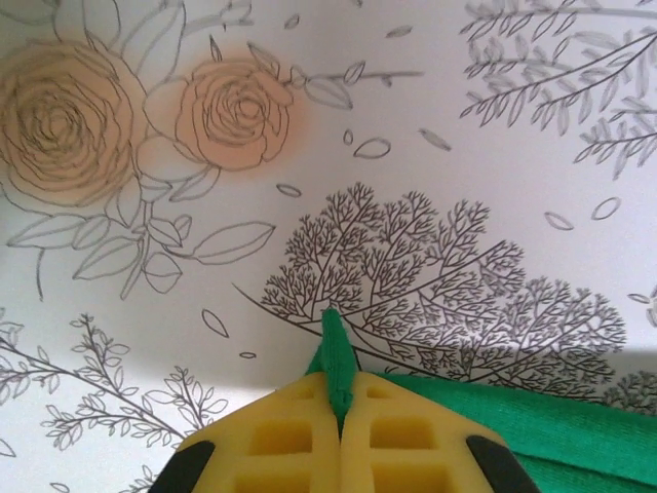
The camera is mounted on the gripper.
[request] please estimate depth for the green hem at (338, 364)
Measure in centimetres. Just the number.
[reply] 9.0
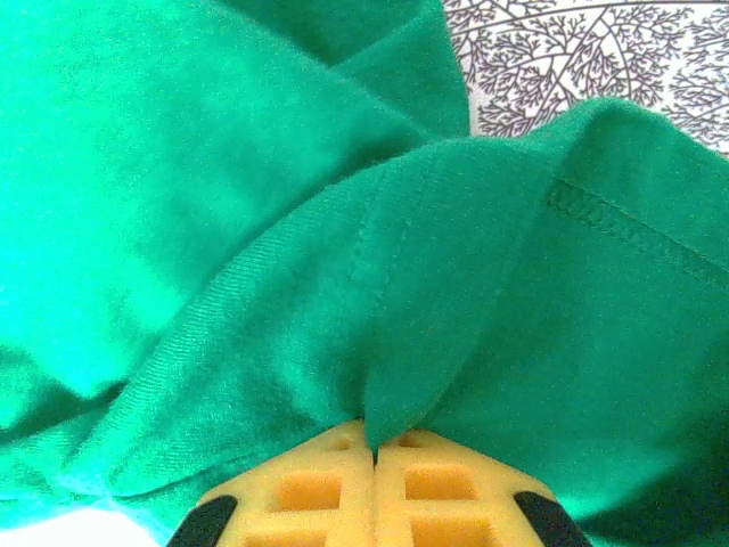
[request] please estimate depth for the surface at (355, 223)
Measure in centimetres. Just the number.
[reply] 8.3
